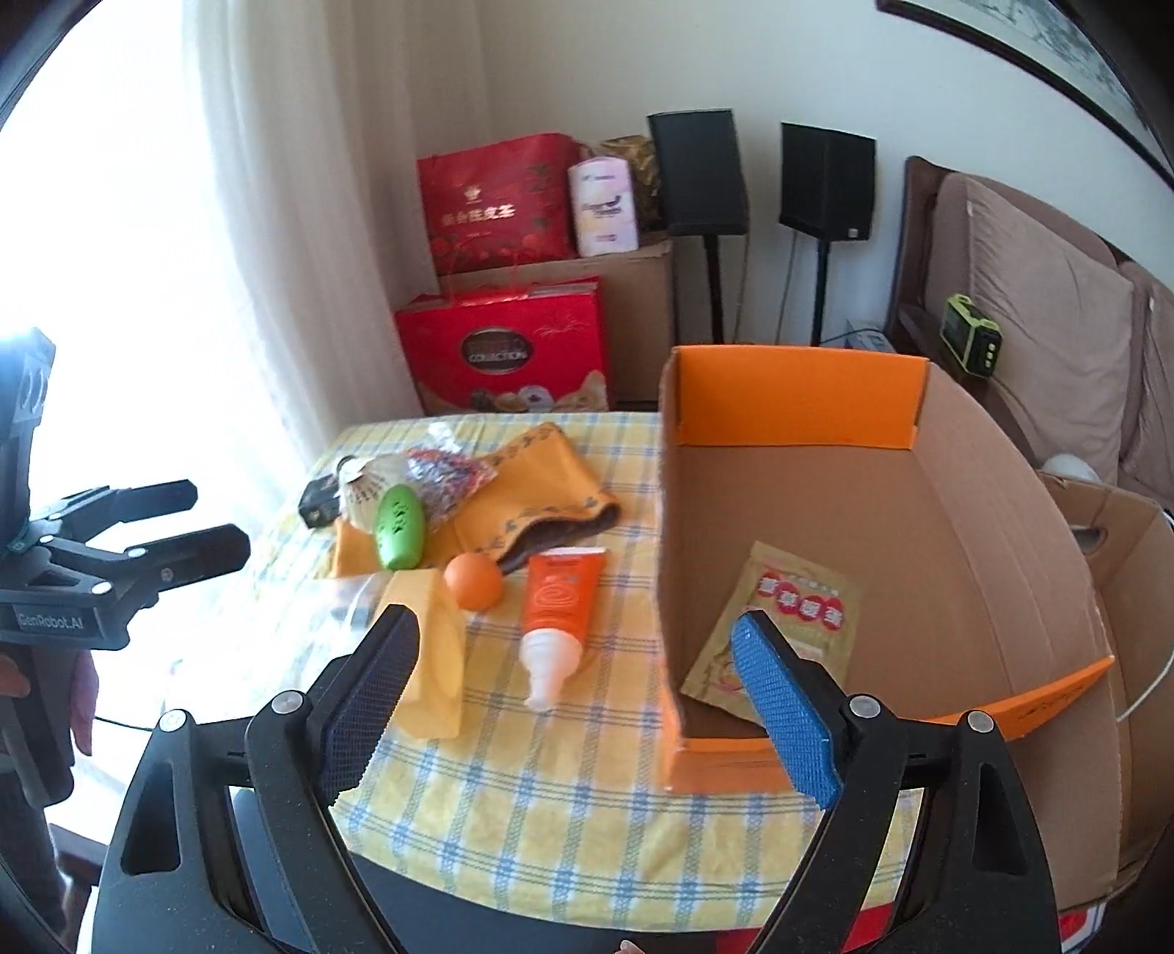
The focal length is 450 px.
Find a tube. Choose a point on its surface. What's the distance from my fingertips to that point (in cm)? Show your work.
Where the fingertips would meet: pixel (579, 612), depth ≈ 12.9 cm
Tube: pixel (564, 577), depth ≈ 27.4 cm
Ahead = object depth - fingertip depth = 27.4 - 12.9 = 14.5 cm
Right of the fingertips ≈ -0.8 cm
Down from the fingertips ≈ 1.9 cm
Straight-line distance = √(ahead² + right² + down²) = √(14.5² + (-0.8)² + 1.9²) = 14.6 cm
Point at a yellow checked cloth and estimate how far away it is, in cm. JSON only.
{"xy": [536, 816], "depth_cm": 18.2}
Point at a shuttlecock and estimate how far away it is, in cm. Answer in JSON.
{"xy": [365, 478], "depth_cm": 32.5}
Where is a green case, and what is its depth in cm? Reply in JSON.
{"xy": [401, 528], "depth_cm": 30.8}
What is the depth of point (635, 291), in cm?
64.5
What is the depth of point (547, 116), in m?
0.75
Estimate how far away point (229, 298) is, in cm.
32.7
